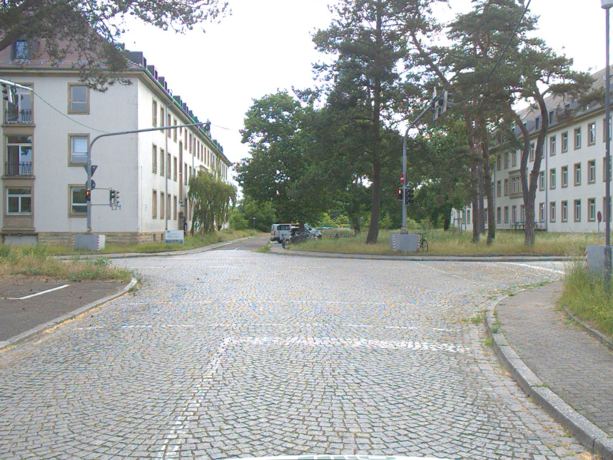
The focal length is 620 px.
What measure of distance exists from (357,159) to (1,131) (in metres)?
25.9

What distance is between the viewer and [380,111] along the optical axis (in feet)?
136

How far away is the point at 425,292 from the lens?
14671mm

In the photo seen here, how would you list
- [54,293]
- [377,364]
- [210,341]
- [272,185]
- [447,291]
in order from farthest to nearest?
[272,185] > [447,291] > [54,293] > [210,341] > [377,364]

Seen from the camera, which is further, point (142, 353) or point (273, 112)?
point (273, 112)

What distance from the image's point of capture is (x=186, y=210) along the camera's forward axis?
64959mm

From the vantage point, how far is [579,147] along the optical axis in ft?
204

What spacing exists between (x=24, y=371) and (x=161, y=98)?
4751 cm

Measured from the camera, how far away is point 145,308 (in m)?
11.7

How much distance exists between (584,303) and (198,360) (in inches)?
252

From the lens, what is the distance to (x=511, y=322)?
9.69m

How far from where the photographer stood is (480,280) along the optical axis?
740 inches

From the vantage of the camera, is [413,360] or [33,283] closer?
[413,360]

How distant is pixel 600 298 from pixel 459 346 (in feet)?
9.57

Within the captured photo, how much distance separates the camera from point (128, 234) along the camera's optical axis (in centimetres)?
4432

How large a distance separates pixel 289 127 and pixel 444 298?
40.5 metres

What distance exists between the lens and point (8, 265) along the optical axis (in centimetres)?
1799

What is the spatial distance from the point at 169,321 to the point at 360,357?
13.1 feet

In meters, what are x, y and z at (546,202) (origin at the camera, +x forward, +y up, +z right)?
(69.86, 2.95, 27.28)

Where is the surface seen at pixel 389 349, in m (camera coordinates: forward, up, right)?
(7.76, -1.43, 1.04)

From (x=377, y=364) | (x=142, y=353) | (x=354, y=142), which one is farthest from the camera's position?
(x=354, y=142)

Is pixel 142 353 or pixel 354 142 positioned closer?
pixel 142 353

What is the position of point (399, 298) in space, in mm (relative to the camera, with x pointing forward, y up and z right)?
(13452, -1407, 2020)
